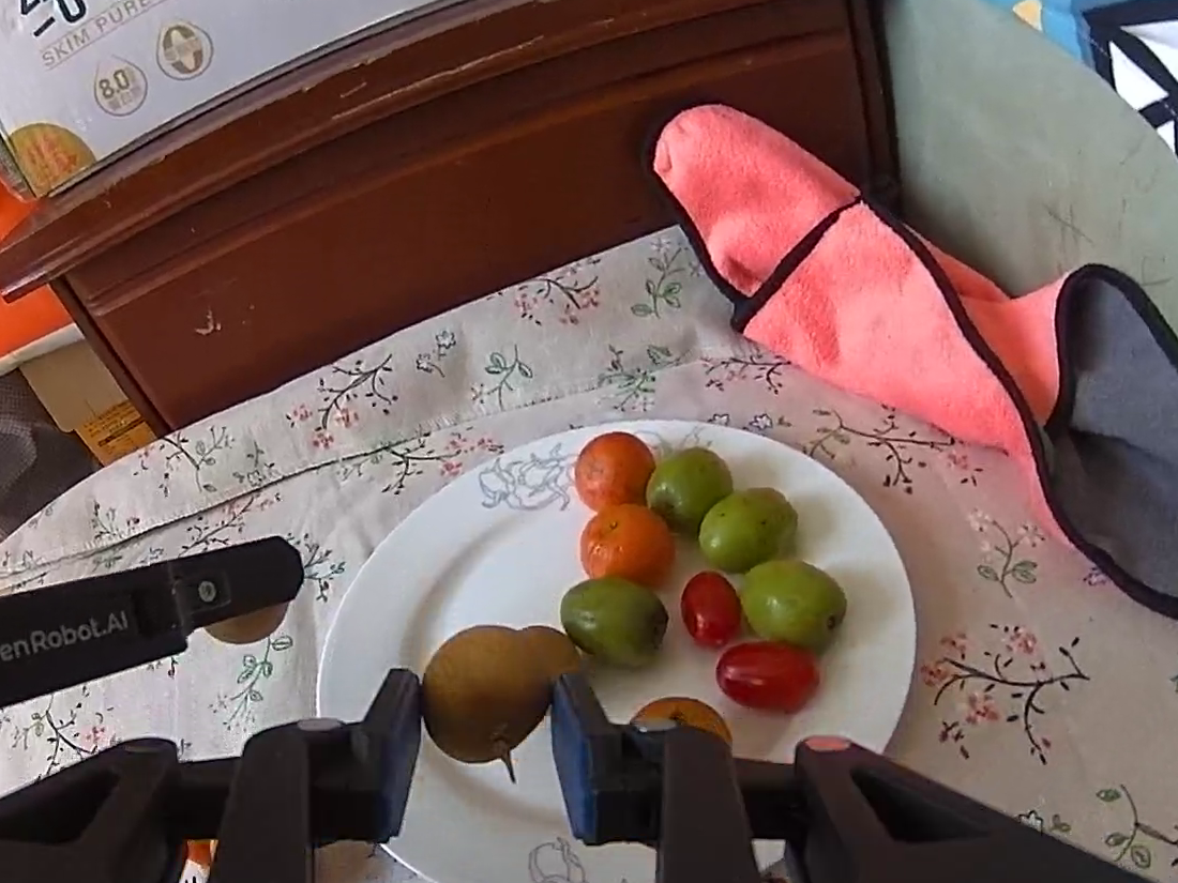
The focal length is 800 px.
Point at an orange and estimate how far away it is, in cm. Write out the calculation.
Location: (627, 538)
Opposite edges: (582, 535), (674, 550)
Apparent size = sqrt((674 - 582)^2 + (550 - 535)^2) = 93 px
True size ≈ 3.2 cm
Depth = focal length * true size / apparent size = 800 * 3.2 / 93 = 27.5 cm
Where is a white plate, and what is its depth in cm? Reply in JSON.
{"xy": [489, 548], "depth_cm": 31.8}
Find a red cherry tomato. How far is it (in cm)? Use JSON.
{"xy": [757, 673], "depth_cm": 22.1}
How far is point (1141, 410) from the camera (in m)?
0.215
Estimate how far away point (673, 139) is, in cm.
33.9
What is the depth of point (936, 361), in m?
0.275
